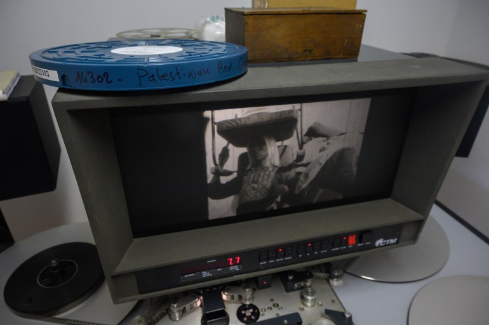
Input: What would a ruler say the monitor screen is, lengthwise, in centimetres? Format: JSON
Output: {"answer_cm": 43.5}
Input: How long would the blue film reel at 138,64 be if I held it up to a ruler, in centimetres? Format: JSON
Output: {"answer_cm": 24.1}
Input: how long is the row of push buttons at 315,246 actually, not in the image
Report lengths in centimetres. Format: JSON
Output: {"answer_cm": 18.4}
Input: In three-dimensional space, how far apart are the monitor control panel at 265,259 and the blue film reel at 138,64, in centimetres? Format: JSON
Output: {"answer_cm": 36.1}
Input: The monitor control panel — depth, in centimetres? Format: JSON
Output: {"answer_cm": 65.2}
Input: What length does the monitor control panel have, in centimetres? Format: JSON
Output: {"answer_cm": 42.1}
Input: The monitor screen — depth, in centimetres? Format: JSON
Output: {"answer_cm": 63.1}
